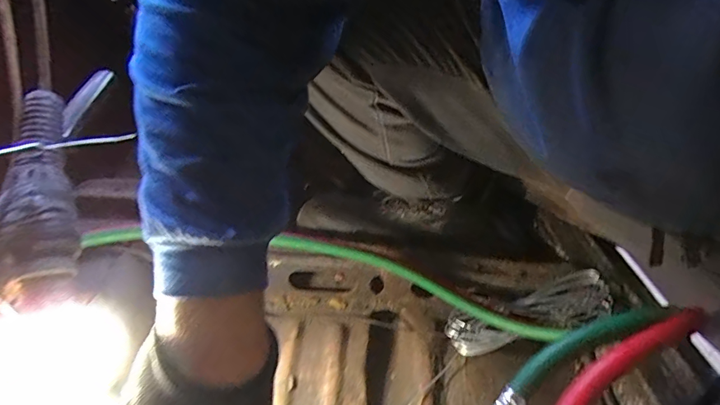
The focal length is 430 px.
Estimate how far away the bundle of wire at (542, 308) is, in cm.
51.6
